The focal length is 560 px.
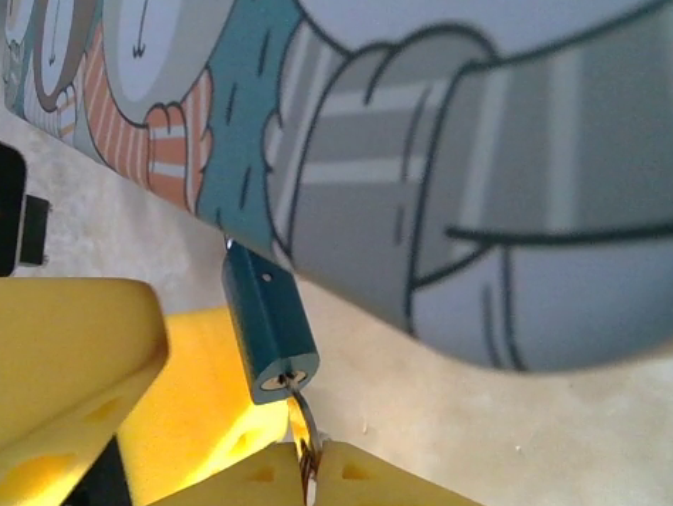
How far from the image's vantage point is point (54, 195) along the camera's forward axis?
403 mm

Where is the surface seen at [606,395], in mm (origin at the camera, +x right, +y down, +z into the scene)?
(45, 24, 95)

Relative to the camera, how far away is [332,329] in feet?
0.491

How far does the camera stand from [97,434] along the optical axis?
0.277 feet

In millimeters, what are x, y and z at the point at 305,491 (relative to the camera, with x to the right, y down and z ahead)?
(-4, 32, 74)

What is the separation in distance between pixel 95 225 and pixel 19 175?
0.157m

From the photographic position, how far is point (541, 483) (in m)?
0.103

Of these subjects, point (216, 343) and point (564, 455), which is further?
point (216, 343)

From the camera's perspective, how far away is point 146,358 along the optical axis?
0.084 m

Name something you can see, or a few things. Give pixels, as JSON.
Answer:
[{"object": "key", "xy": [304, 428]}]

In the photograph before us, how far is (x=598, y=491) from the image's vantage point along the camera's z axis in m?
0.096

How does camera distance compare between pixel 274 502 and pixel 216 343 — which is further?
pixel 216 343

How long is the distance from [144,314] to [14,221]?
105mm

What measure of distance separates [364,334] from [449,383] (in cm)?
2.8

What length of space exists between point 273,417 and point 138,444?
0.035 metres

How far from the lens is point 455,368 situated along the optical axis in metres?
0.119

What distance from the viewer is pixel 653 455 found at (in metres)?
0.089
